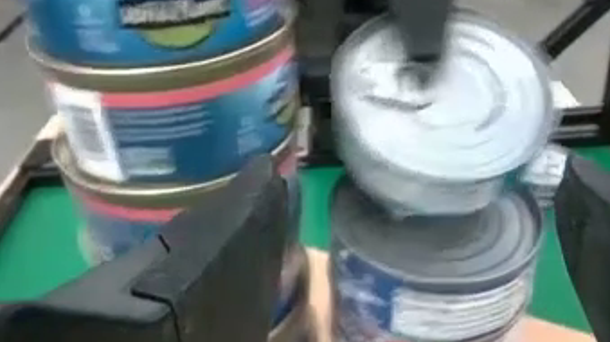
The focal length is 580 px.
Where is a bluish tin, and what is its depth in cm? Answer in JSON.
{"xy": [170, 125], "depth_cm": 17.1}
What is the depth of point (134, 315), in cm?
5.3
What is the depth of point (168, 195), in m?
0.181
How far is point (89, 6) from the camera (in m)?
0.151
